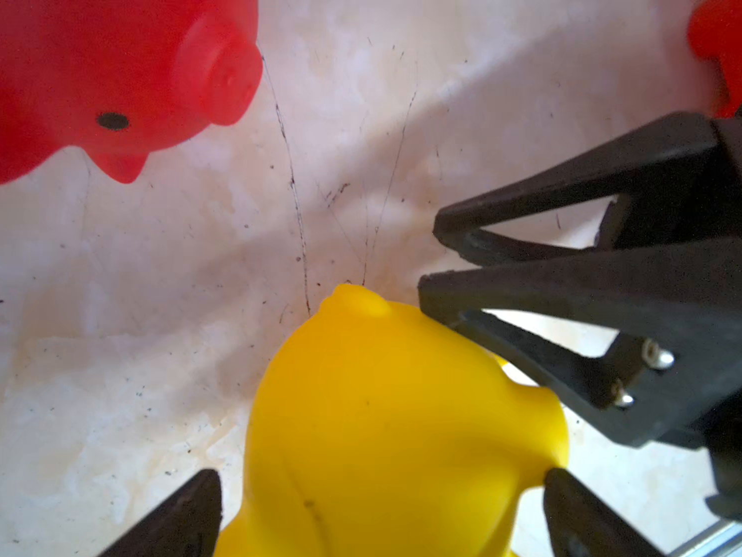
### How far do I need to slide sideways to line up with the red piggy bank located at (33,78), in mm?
86 mm to the left.

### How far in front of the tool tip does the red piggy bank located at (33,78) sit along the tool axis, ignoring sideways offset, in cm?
3.5 cm.

